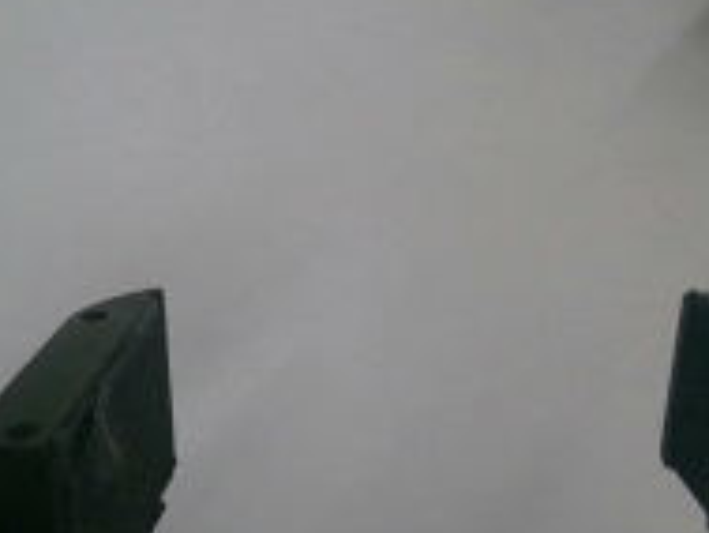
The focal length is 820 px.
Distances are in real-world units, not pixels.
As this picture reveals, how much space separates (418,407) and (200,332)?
0.174 ft

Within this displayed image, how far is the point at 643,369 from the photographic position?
0.219 metres

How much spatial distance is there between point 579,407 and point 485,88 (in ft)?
0.307

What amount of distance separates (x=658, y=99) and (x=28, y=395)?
23.6 centimetres

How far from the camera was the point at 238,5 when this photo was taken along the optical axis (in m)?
0.214

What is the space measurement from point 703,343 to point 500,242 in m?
0.118

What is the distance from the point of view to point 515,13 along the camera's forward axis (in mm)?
255

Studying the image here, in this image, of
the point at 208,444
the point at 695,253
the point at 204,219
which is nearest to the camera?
the point at 208,444

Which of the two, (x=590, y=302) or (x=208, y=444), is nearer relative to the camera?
(x=208, y=444)

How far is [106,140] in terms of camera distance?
185mm

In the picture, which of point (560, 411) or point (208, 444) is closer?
point (208, 444)

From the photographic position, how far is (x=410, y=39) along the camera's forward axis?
0.233 meters

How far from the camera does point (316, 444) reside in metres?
0.175

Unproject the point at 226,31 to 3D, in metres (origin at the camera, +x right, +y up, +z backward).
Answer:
(-0.032, 0.058, -0.209)

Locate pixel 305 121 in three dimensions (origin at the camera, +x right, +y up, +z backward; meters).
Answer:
(-0.012, 0.036, -0.208)

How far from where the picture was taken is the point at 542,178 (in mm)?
232

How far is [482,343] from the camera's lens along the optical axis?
202 mm

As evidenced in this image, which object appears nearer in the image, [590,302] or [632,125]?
[590,302]

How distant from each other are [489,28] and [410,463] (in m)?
0.135

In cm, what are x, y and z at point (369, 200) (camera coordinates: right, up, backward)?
(0.4, 1.6, -20.6)

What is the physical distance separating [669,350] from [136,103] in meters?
0.154

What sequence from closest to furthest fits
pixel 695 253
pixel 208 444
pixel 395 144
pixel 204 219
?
pixel 208 444 → pixel 204 219 → pixel 395 144 → pixel 695 253

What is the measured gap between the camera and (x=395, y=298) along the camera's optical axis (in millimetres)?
198
